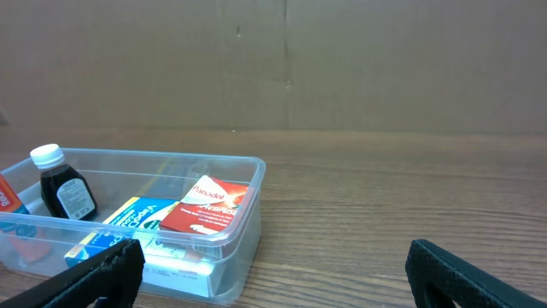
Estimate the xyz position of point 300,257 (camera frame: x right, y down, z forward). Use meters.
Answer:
(0.033, 0.119, 0.314)

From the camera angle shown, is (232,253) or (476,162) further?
(476,162)

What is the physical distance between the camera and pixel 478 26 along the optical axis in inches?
19.31

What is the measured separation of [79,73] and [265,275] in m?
0.695

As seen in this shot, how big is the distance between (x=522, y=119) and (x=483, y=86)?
10.6cm

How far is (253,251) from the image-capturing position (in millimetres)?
315

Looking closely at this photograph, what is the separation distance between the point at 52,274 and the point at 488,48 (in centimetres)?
75.0

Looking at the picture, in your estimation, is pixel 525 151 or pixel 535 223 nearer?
pixel 535 223

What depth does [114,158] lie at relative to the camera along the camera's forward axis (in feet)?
1.215

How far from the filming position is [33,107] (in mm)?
760

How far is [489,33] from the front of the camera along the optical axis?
49.2 cm

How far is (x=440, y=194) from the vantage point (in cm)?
39.5

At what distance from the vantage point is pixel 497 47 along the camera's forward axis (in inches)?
19.60

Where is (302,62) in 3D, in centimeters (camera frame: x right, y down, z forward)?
(6.5, -18.8, 57.9)

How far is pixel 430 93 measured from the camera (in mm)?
555

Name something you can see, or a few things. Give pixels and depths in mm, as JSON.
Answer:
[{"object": "brown cardboard wall", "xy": [282, 60], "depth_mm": 584}]

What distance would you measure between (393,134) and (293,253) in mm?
382
